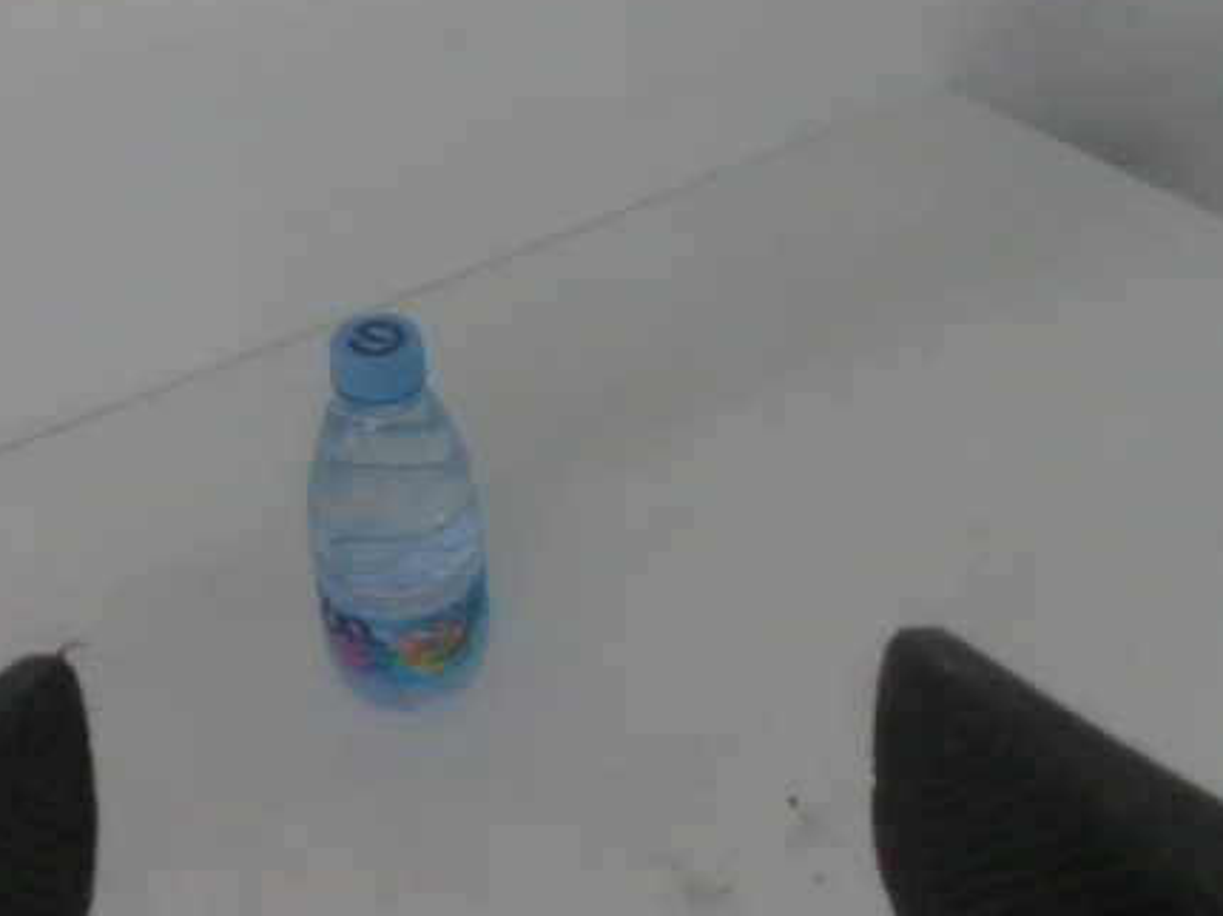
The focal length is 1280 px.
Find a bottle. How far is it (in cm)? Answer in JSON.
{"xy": [396, 513], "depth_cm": 44.6}
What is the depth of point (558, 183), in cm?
74.8
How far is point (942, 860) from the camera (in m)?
0.105
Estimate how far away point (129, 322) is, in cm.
65.2
